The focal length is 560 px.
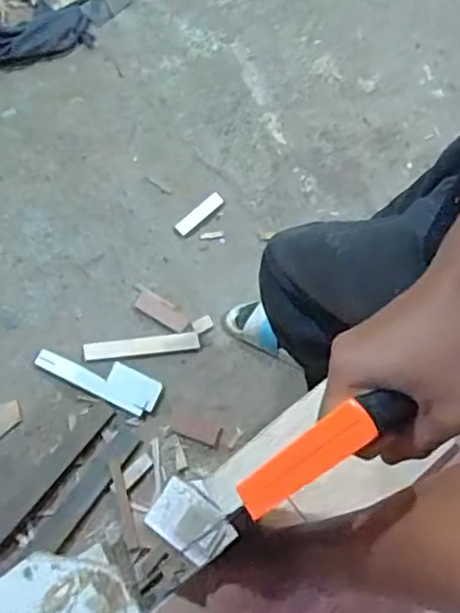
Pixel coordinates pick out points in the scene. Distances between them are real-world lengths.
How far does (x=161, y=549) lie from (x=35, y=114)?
1084 mm

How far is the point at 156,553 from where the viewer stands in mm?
1152

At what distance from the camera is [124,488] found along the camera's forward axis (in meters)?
1.193

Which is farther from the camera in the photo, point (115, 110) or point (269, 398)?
point (115, 110)

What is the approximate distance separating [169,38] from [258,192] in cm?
55.0

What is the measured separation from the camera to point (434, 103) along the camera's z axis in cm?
154.6

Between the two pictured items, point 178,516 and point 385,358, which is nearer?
point 385,358

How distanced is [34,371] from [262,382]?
0.501 meters

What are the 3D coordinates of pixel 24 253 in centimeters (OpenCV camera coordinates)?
(-50.2, -13.0, 133.4)

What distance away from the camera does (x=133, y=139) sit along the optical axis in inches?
56.37

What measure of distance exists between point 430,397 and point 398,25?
1643 mm

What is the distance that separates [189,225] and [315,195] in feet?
1.086

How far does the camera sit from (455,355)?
32.0 cm

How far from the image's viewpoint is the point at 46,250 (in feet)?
4.396

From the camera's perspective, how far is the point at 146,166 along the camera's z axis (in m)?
1.419

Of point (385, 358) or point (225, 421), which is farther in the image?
point (225, 421)

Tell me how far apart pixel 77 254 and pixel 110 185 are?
202 millimetres

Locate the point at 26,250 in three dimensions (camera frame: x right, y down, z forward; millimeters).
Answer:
(-497, -137, 1336)

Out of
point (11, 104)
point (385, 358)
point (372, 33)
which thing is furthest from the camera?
point (372, 33)

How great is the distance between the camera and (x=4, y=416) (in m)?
1.209

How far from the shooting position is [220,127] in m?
1.467

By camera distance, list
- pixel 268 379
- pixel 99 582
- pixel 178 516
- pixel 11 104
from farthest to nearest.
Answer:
1. pixel 11 104
2. pixel 268 379
3. pixel 178 516
4. pixel 99 582

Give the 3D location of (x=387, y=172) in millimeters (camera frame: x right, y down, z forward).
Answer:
(407, -352, 1474)
